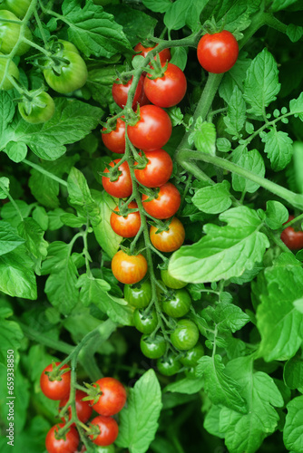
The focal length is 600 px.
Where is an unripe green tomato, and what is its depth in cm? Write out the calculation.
Position in the image: (38, 110)
Opposite edges: (23, 118), (53, 102)
Size in pixels = √((53 − 23)² + (118 − 102)²) = 34 px
Real size ≈ 2.4 cm
Distance = focal length × real size ÷ size in pixels = 600 × 2.4 ÷ 34 = 42.4 cm
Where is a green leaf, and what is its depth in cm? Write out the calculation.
Position in the image: (222, 249)
Opposite edges: (173, 276), (260, 226)
Size in pixels = √((260 − 173)² + (276 − 226)²) = 100 px
Real size ≈ 6.1 cm
Distance = focal length × real size ÷ size in pixels = 600 × 6.1 ÷ 100 = 36.6 cm
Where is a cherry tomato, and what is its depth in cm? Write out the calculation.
Position in the image: (151, 129)
Opposite edges: (140, 149), (162, 109)
Size in pixels = √((162 − 140)² + (149 − 109)²) = 46 px
Real size ≈ 3.0 cm
Distance = focal length × real size ÷ size in pixels = 600 × 3.0 ÷ 46 = 39.1 cm
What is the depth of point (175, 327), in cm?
46.2
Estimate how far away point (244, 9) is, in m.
0.407
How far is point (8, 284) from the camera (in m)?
0.442
